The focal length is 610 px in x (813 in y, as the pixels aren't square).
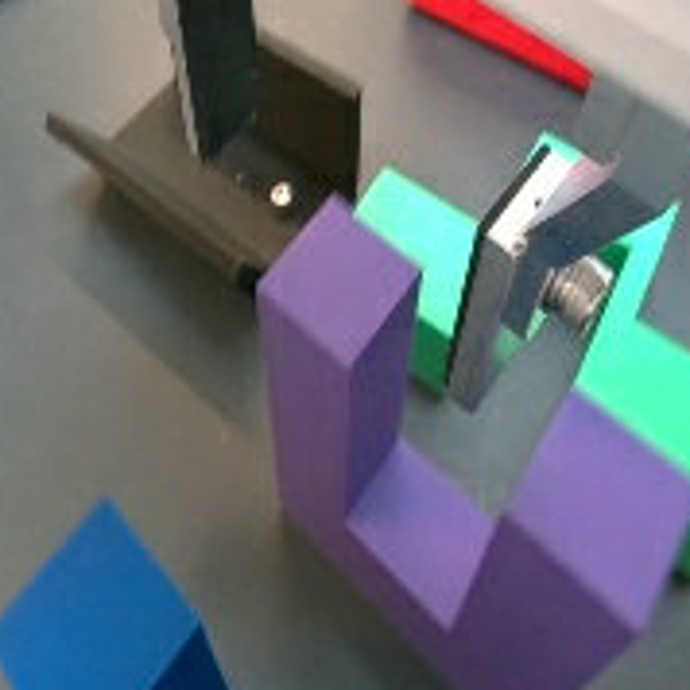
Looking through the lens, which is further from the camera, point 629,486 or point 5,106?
point 5,106

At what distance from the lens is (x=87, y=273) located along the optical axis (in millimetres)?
278

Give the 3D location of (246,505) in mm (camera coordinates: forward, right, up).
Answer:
(229, -38, -46)

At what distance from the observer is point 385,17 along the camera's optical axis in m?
0.372

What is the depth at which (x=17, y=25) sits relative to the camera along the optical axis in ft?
1.204

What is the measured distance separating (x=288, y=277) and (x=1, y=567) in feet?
0.495

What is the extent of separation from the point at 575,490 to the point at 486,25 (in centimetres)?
27.7

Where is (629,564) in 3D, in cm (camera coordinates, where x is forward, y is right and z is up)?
(12.0, 5.5, -3.2)

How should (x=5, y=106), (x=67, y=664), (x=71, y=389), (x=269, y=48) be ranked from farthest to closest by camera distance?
(x=5, y=106), (x=269, y=48), (x=71, y=389), (x=67, y=664)

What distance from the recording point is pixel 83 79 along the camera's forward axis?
343mm

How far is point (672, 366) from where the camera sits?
0.742 ft

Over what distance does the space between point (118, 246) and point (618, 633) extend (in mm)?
246

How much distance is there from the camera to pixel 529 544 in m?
0.125

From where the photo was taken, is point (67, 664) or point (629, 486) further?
point (629, 486)

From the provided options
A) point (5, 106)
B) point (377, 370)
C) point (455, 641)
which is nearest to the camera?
point (377, 370)

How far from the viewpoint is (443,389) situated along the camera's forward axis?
249 mm

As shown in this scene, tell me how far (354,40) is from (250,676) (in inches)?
10.78

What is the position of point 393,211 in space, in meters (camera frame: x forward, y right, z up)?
(0.258, 0.020, 0.042)

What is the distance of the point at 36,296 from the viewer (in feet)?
0.892

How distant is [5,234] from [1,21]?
146mm

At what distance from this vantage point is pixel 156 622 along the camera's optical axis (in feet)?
0.364

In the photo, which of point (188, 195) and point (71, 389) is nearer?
point (71, 389)

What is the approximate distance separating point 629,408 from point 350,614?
4.40 inches
